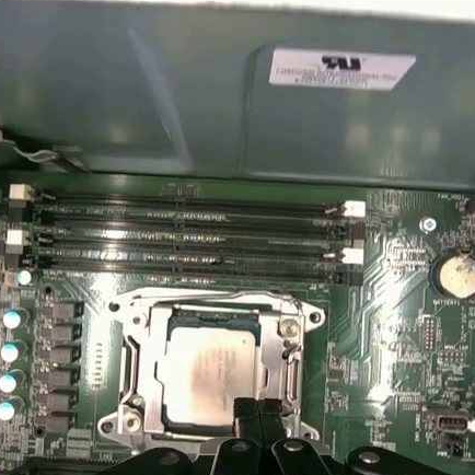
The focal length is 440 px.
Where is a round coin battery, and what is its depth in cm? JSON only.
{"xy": [456, 275], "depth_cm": 19.9}
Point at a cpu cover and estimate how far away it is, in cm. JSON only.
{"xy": [292, 350], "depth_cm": 19.7}
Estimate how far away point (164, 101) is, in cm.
12.3
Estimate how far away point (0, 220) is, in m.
0.205
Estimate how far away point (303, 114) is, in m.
0.125
